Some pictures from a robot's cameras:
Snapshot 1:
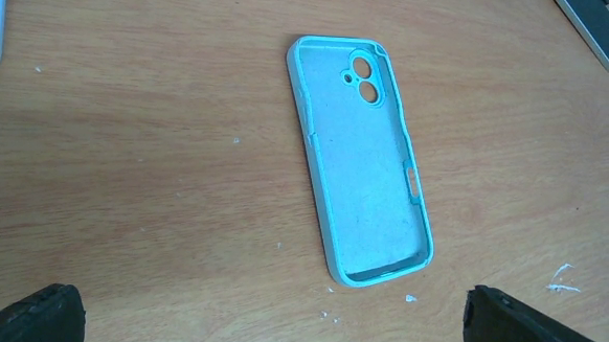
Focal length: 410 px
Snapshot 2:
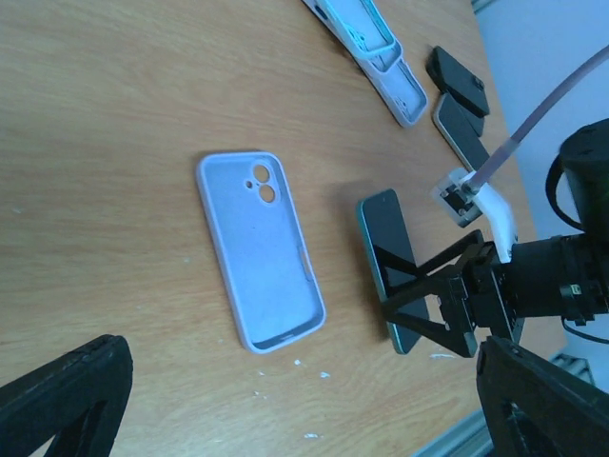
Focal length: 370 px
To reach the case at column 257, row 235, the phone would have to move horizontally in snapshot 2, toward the left.
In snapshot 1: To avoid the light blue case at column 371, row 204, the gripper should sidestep left.
